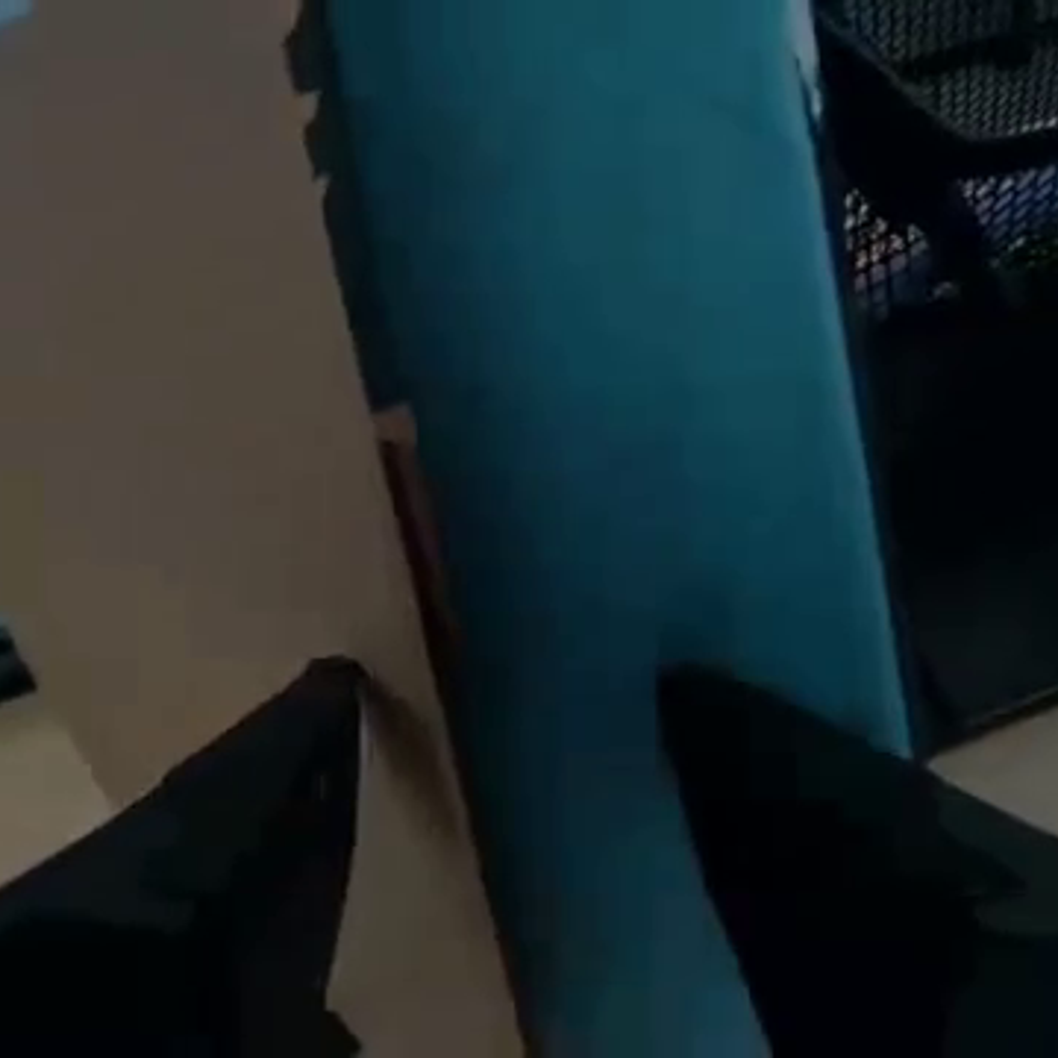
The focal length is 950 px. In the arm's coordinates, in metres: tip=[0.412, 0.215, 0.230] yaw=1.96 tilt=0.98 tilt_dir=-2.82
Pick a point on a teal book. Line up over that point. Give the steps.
Teal book: at (612, 442)
Spot straight below the gripper: (515, 703)
Offset right in the image ~ 0.004 m
Offset up in the image ~ 0.012 m
Image right, in the arm's axes = (cos(yaw), sin(yaw)) = (cos(1.96), sin(1.96)) = (-0.379, 0.925)
Image up, in the arm's axes = (-sin(yaw), cos(yaw)) = (-0.925, -0.379)
Move = offset right * image right + offset up * image up = 0.004 * (-0.379, 0.925) + 0.012 * (-0.925, -0.379) = (-0.013, -0.001) m
Target = tip + move = (0.412, 0.215) + (-0.013, -0.001) = (0.399, 0.214) m
Distance to move = sqrt((-0.013)**2 + (-0.001)**2) = 0.013 m
Lined up before moving (within 0.02 m)? 0.013 < 0.02, so yes
